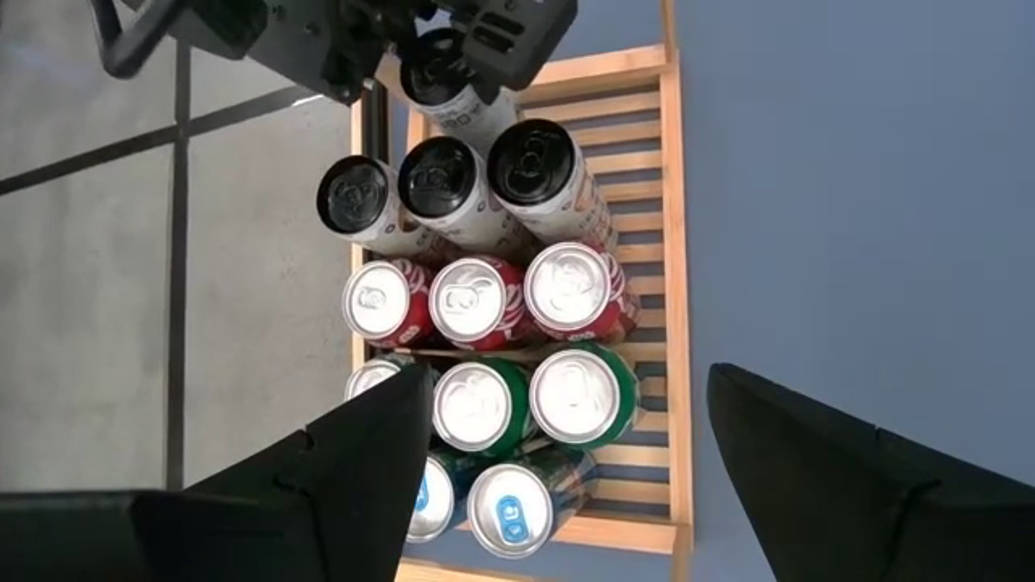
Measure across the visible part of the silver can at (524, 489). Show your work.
Physical span ~ 4.8 cm
Edges: (499, 464), (561, 526)
Span in the image = sqrt((561 - 499)**2 + (526 - 464)**2) = 88 px
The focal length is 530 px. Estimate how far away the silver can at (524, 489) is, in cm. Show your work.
Distance from the camera = focal length * physical span / span in the image = 530 * 4.8 / 88 = 28.9 cm
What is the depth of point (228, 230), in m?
1.529
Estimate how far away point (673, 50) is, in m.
0.404
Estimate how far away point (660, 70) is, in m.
0.419
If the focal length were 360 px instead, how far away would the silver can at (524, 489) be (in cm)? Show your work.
Distance from the camera = focal length * physical span / span in the image = 360 * 4.8 / 88 = 19.6 cm
